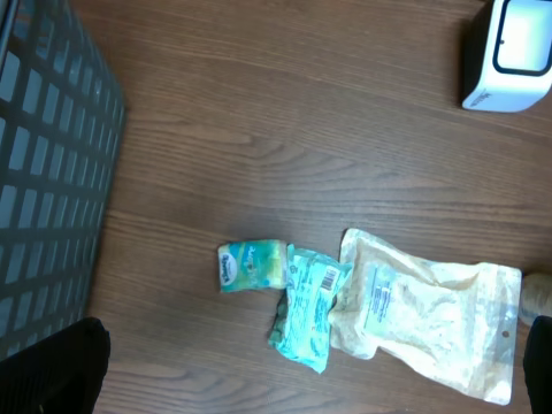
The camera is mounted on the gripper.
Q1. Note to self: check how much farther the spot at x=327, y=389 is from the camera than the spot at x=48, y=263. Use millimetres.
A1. About 114 mm.

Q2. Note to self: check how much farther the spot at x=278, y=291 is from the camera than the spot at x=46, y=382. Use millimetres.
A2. About 365 mm.

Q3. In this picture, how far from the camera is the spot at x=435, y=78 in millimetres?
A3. About 466 mm.

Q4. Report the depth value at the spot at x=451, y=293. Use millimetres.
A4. About 423 mm.

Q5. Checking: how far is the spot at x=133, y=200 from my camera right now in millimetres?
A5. About 449 mm.

